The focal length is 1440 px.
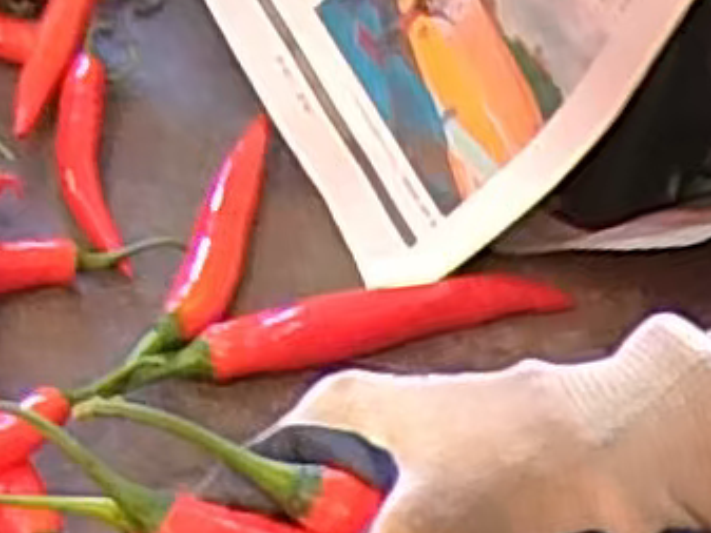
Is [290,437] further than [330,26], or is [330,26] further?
[330,26]

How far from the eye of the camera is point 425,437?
33.5 cm

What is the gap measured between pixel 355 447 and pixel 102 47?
12.93 inches

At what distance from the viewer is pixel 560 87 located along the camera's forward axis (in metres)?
0.502

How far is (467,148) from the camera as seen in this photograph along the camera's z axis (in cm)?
53.3

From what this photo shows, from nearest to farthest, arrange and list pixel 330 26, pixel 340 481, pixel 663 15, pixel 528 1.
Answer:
pixel 340 481 → pixel 663 15 → pixel 528 1 → pixel 330 26

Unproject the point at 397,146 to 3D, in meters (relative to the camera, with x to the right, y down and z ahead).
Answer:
(0.015, -0.045, 0.547)

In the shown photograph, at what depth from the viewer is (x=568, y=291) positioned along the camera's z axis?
0.562 meters

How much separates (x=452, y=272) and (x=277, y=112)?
11.4 cm

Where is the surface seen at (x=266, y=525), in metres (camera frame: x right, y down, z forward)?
(-0.021, 0.061, 0.338)

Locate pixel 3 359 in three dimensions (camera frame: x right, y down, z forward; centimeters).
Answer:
(-12.3, 3.2, 49.4)

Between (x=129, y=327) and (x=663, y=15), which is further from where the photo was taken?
(x=129, y=327)

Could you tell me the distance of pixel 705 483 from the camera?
32.9cm

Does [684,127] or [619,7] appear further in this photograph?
[684,127]

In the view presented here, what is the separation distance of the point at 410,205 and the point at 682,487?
22.8cm

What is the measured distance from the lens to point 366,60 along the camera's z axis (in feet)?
1.854

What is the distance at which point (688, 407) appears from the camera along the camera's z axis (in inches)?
12.79

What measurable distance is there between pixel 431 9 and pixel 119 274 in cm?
15.2

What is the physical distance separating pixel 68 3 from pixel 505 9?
0.658 feet

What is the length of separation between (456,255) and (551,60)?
0.077m

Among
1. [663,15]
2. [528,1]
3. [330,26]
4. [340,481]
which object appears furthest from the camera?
[330,26]

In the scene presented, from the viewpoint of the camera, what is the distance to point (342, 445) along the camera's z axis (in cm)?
34.8

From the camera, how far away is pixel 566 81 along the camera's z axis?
0.499 metres
